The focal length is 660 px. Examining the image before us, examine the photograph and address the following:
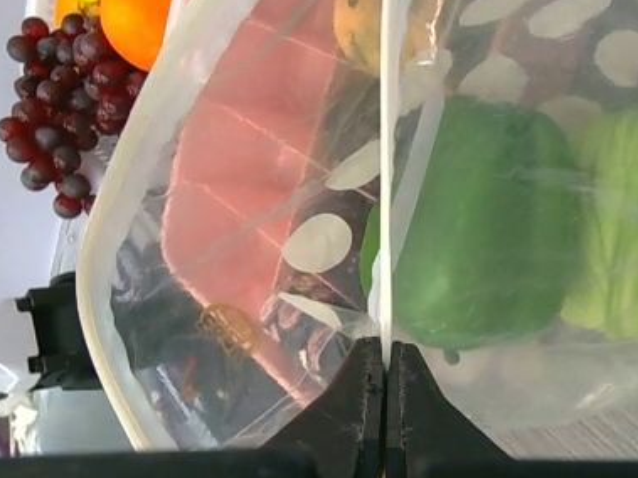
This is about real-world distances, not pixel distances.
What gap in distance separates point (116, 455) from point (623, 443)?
33.2 centimetres

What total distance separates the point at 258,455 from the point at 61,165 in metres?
0.523

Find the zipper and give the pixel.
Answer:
[388, 175]

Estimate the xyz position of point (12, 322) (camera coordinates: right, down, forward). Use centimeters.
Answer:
(-22.3, 6.2, 51.1)

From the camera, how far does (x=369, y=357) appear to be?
0.408ft

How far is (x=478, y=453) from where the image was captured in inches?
3.10

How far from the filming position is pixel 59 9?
1.918 ft

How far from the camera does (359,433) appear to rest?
8.8cm

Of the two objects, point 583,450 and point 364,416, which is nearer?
point 364,416

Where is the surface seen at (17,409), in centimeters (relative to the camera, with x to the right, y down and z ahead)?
(-43.2, 24.9, 99.6)

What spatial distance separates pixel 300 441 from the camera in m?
0.085

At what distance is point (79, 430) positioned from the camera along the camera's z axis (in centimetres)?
83.1

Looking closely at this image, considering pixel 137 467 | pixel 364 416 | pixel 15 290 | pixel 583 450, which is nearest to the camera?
pixel 137 467

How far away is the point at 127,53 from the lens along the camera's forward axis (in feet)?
1.526

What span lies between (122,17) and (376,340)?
0.381 meters

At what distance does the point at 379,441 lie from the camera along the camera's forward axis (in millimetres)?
87

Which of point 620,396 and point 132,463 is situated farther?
point 620,396

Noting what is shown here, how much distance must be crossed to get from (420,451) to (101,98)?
0.467 metres
